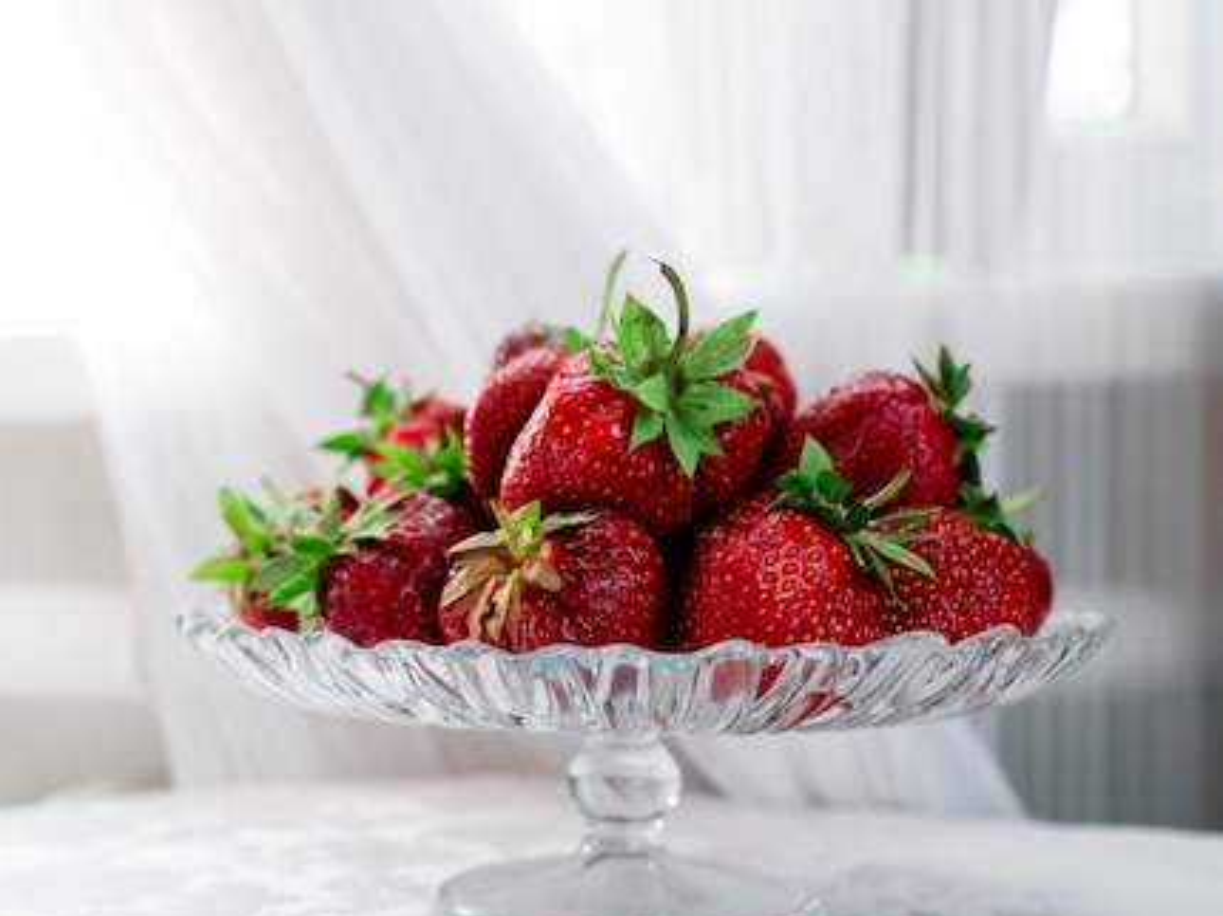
nearer to lens (the point at (x=217, y=21) / the pile of strawberries at (x=647, y=504)) = pile of strawberries at (x=647, y=504)
nearer to lens (the point at (x=900, y=64) / the green strawberry leaves at (x=675, y=371)) = green strawberry leaves at (x=675, y=371)
nearer to lens (the round glass base at (x=629, y=903) / the point at (x=191, y=351)) = round glass base at (x=629, y=903)
